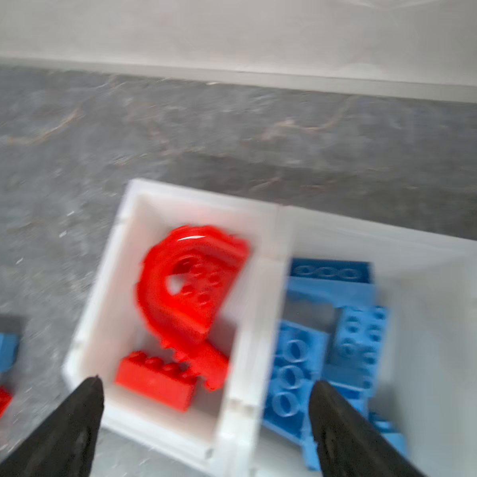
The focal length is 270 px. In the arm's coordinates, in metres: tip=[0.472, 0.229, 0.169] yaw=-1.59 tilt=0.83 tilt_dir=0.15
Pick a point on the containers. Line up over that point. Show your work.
Containers: at (254, 330)
Going straight down, the gripper lands at: (225, 370)
Error right in the picture ≈ 0.018 m
Error up in the picture ≈ 0.020 m
Picture right, in the arm's axes = (cos(yaw), sin(yaw)) = (cos(-1.59), sin(-1.59)) = (-0.019, -1.000)
Picture up, in the arm's axes = (-sin(yaw), cos(yaw)) = (1.000, -0.019)
Move = error right × picture right + error up × picture up = 0.018 × (-0.019, -1.000) + 0.020 × (1.000, -0.019) = (0.020, -0.018) m
New position = tip + move = (0.472, 0.229) + (0.020, -0.018) = (0.492, 0.211) m
Distance to move = √(0.020² + (-0.018)²) = 0.027 m
Lined up to begin with (within 0.02 m)? 0.027 ≥ 0.02, so no
